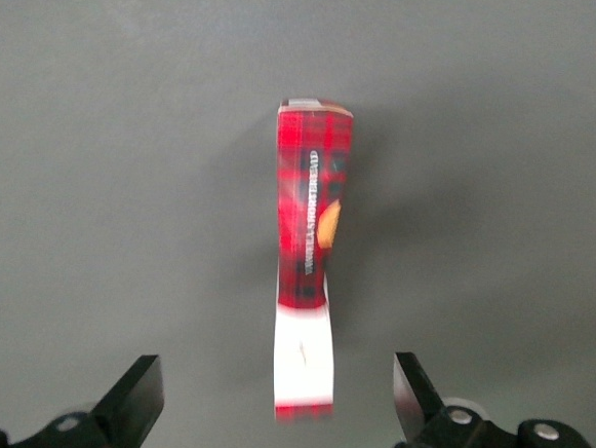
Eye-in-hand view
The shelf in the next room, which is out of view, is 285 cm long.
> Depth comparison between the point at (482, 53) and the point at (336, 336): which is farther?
The point at (336, 336).
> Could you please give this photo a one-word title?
Shortbread
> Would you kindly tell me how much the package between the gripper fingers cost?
I'm sorry, but the photo can't show what the package cost.
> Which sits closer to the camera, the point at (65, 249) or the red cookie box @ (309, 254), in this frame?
The red cookie box @ (309, 254).
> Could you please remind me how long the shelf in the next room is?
The shelf in the next room is 285 cm long.
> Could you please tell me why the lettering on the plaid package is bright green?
The lettering on the plaid package is actually white, not bright green.
